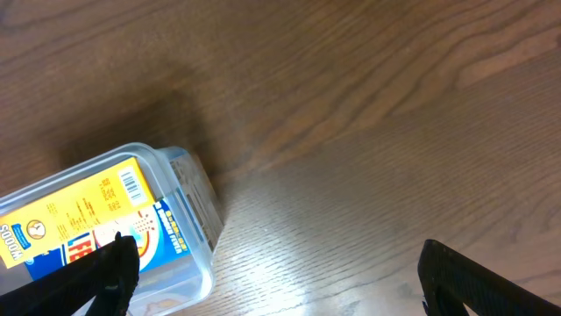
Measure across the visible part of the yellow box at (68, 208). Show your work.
Physical size ≈ 3.7 cm
Edges: (60, 190), (80, 234)
Size in the image = √((80 - 60)² + (234 - 190)²) = 48 px
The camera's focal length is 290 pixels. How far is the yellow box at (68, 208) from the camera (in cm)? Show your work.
Depth = focal length · physical size / size in the image = 290 · 3.7 / 48 = 22.4 cm
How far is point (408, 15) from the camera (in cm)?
27.7
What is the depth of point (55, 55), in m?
0.291
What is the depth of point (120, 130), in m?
0.300
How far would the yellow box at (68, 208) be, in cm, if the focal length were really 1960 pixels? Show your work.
Depth = focal length · physical size / size in the image = 1960 · 3.7 / 48 = 151.1 cm
